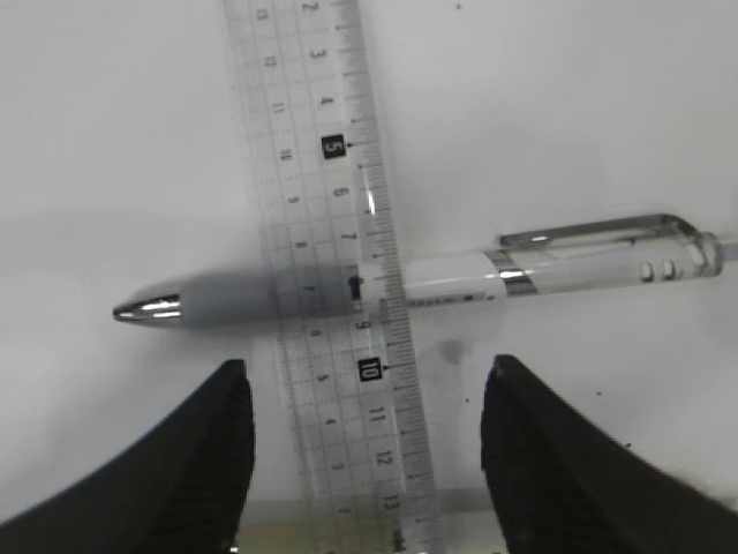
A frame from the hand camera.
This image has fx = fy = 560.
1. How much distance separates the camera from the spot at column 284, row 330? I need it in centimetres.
Around 13.1 centimetres
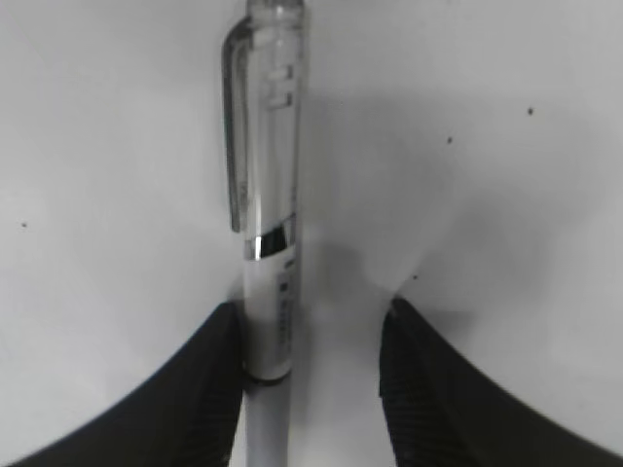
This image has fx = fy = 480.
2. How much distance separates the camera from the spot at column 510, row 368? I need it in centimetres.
Around 12.2 centimetres
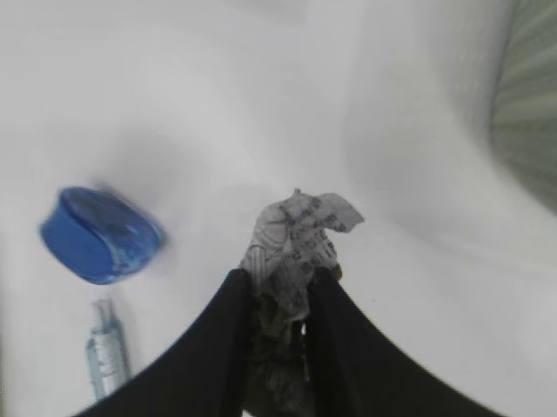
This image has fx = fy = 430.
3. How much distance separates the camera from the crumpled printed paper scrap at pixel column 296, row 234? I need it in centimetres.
Around 11.0 centimetres
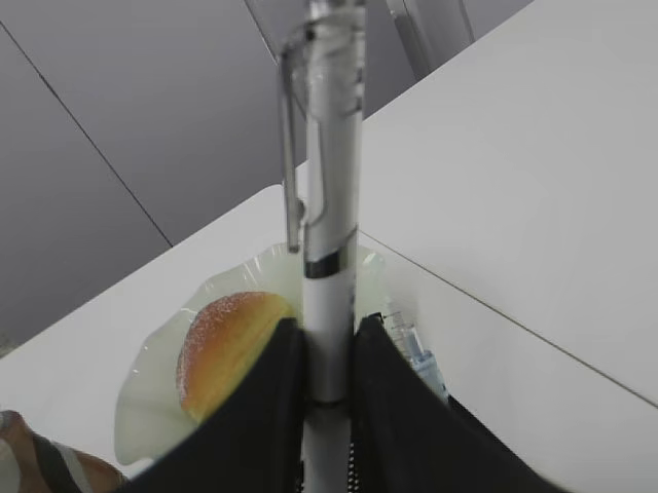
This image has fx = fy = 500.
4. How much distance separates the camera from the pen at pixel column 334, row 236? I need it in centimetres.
Around 9.5 centimetres
